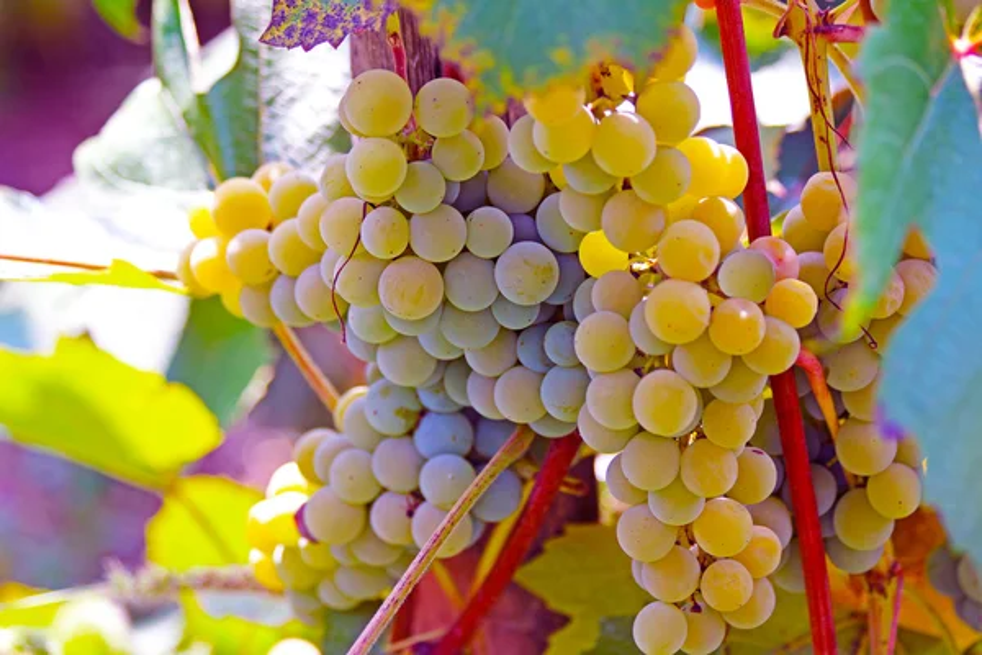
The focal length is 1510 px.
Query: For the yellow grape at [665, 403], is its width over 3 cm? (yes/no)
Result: no
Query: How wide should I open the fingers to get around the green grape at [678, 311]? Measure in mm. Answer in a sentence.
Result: In reality, the green grape at [678, 311] is 13 mm wide.
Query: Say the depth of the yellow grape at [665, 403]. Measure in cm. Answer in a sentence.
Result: The distance between the lens and the yellow grape at [665, 403] is 30.5 cm.
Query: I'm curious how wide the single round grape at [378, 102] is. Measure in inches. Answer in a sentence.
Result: A gripper closing on the single round grape at [378, 102] needs an opening of about 0.6 in.
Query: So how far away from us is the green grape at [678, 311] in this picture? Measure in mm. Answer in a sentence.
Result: The distance from the camera to the green grape at [678, 311] is 302 mm.
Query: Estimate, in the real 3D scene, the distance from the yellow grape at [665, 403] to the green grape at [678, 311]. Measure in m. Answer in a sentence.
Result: Between the yellow grape at [665, 403] and the green grape at [678, 311], the distance is 0.019 m.
